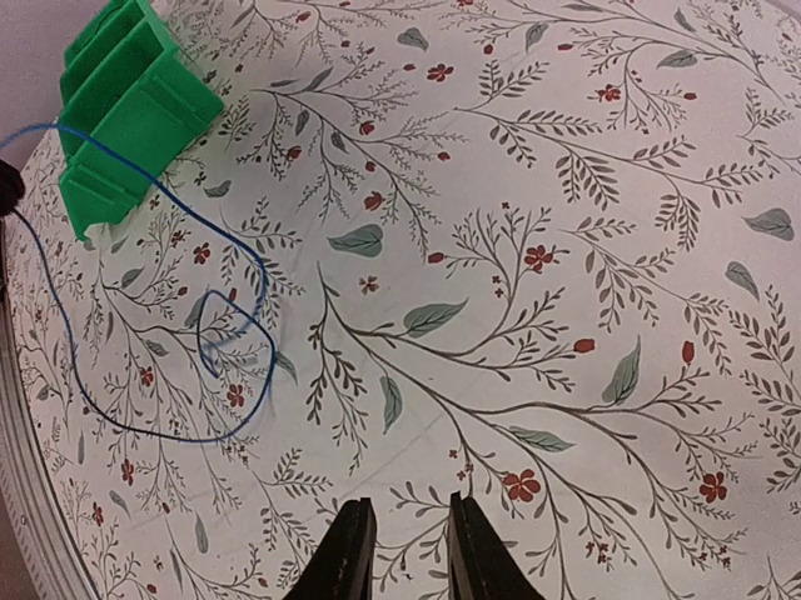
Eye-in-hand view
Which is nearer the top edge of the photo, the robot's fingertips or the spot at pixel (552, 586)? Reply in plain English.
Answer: The robot's fingertips are closer to the top edge than the spot at pixel (552, 586).
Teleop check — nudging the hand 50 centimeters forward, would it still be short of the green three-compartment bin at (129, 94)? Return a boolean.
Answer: false
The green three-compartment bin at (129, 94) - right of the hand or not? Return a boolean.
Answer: false
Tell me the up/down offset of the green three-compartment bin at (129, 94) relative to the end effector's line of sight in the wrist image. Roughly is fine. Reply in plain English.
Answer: In the gripper's own frame, the green three-compartment bin at (129, 94)'s up/down displacement from the approach line is 12 centimeters up.
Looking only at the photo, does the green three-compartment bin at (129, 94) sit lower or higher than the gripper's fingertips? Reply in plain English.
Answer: In the photo, the green three-compartment bin at (129, 94) appears higher than the gripper's fingertips.
